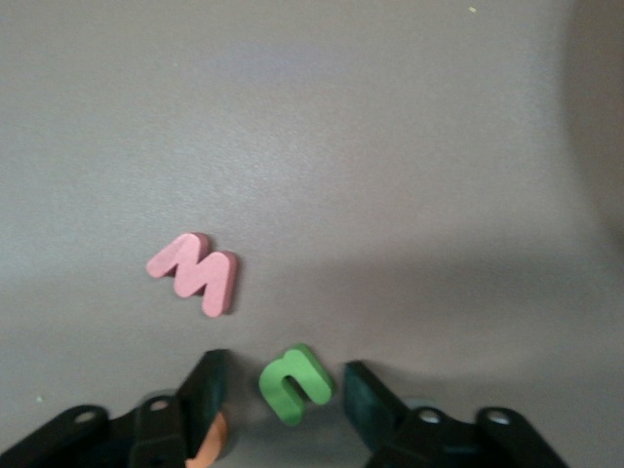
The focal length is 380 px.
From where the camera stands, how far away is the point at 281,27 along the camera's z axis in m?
0.15

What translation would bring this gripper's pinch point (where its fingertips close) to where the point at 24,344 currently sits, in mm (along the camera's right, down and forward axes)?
(-118, -11, 3)

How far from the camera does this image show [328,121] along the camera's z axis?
147 millimetres

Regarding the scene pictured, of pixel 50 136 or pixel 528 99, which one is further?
pixel 50 136

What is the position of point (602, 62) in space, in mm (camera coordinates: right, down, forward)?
(101, -61, 132)

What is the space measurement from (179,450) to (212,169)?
10.2cm

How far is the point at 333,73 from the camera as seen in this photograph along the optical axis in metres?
0.15

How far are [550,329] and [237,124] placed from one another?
0.14 metres

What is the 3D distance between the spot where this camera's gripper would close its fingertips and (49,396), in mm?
107

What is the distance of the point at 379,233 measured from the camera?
0.14 m

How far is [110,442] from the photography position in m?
0.10

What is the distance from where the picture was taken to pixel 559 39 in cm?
13.4

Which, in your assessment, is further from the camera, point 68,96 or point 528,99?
point 68,96

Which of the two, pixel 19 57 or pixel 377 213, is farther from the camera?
pixel 19 57

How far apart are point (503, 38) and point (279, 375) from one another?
15.0 cm

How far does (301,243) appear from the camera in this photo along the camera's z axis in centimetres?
14.9

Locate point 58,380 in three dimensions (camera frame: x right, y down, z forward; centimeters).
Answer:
(-11.3, 6.4, 16.4)

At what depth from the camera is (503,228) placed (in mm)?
138

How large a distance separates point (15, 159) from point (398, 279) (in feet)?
0.57

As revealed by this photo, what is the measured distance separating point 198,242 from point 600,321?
0.495 ft

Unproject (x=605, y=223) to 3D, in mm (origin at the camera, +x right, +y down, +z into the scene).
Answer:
(104, -4, 133)

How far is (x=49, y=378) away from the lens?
0.541 feet

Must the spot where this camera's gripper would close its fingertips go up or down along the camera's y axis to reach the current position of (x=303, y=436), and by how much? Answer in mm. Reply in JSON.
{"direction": "down", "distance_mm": 20}

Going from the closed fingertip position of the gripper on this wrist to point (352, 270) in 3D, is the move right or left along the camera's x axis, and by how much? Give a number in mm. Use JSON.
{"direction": "right", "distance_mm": 25}

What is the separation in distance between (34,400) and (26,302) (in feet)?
0.14
